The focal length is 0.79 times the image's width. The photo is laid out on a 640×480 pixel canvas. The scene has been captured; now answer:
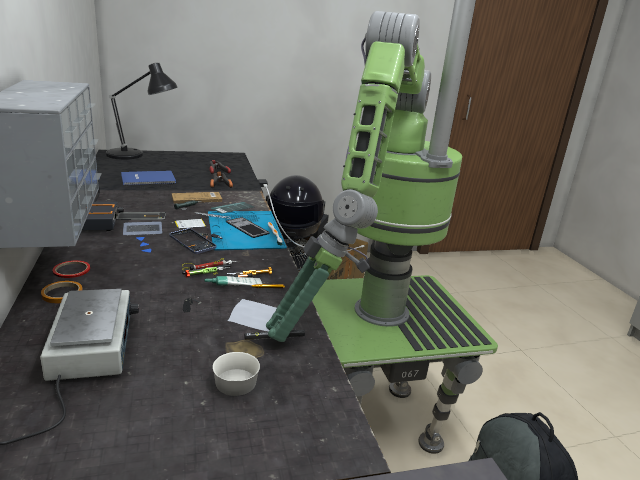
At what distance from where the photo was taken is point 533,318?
291.5cm

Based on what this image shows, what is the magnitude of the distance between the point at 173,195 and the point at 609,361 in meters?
2.267

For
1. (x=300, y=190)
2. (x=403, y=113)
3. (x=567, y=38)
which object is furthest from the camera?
(x=567, y=38)

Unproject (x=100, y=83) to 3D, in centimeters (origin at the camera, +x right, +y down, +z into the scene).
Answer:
(-115.7, -82.5, 268.7)

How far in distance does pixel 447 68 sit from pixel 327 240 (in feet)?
2.087

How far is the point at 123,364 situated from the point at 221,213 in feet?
2.876

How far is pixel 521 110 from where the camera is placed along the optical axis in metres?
3.348

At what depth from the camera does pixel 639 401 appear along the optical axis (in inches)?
91.09

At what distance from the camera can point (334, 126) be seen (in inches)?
122.90

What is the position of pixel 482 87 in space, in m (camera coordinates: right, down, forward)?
(1.024, -0.961, 3.212)

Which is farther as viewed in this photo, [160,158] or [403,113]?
[160,158]

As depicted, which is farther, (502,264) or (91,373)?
(502,264)

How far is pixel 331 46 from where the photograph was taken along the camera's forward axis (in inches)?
115.09

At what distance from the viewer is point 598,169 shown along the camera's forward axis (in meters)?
3.508

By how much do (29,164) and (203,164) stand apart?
1433 mm

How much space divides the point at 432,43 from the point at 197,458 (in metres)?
2.841

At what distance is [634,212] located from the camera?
10.622 feet

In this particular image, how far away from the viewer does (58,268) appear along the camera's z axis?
138.8cm

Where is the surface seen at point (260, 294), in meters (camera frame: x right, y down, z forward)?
(-0.158, 0.145, 1.355)

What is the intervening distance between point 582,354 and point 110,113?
280.4cm

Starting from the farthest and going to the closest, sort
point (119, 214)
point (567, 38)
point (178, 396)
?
1. point (567, 38)
2. point (119, 214)
3. point (178, 396)

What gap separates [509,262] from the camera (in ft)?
11.830

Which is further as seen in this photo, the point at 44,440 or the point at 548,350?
the point at 548,350
